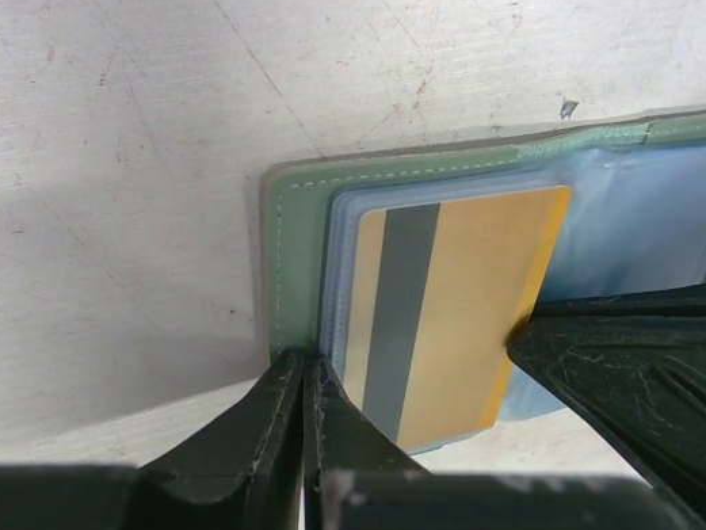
<question>Can you tell how far the spot at pixel x=381, y=296 is from the camera, in inches? Use a full sentence.</question>
<answer>From where the picture was taken, the spot at pixel x=381, y=296 is about 5.6 inches away.</answer>
<question>Can you tell me which is farther away, the spot at pixel x=240, y=15 or the spot at pixel x=399, y=339? Use a full sentence.</question>
<answer>Of the spot at pixel x=240, y=15 and the spot at pixel x=399, y=339, the one with the larger depth is the spot at pixel x=399, y=339.</answer>
<question>So how far away from us is the spot at pixel x=11, y=342 in this picture, in inches? Use a full sentence.</question>
<answer>Seen from the camera, the spot at pixel x=11, y=342 lies at a depth of 4.5 inches.</answer>
